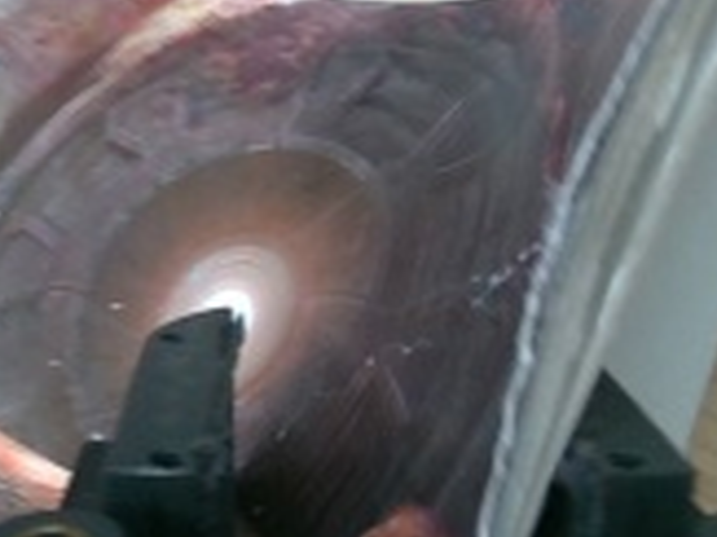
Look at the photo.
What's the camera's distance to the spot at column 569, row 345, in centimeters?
7.6 centimeters.

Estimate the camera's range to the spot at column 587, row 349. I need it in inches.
Approximately 3.0 inches.

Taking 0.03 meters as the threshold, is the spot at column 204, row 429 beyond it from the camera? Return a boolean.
True

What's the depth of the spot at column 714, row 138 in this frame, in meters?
That's 0.172 meters.

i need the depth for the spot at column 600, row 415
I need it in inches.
It's about 3.3 inches away.

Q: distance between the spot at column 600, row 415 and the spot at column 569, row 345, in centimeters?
Roughly 1.1 centimeters in a straight line.

